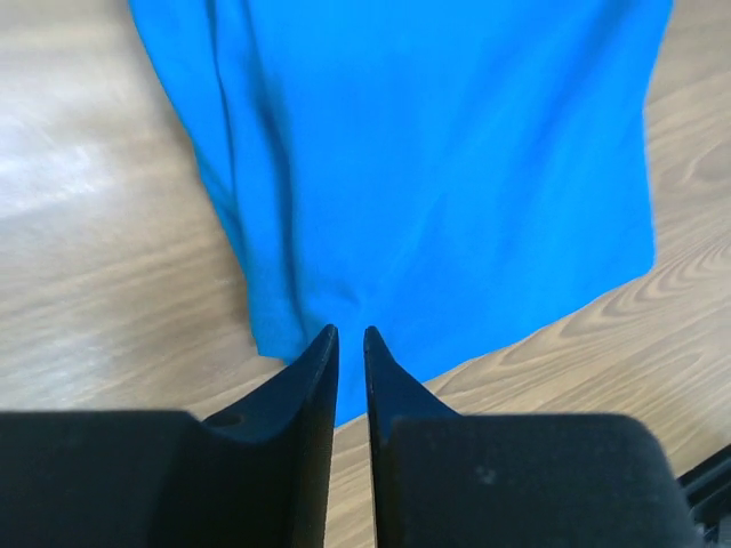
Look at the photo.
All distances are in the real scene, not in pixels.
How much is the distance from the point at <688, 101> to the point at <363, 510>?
~30.7 cm
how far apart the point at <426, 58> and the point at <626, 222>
~16.2 cm
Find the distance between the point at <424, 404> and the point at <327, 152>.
~11.1 cm
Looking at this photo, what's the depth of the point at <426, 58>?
~17.1 cm
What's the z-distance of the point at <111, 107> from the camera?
~15.5 cm
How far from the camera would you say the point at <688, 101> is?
~26.7 cm
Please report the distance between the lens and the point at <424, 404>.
~8.2 cm
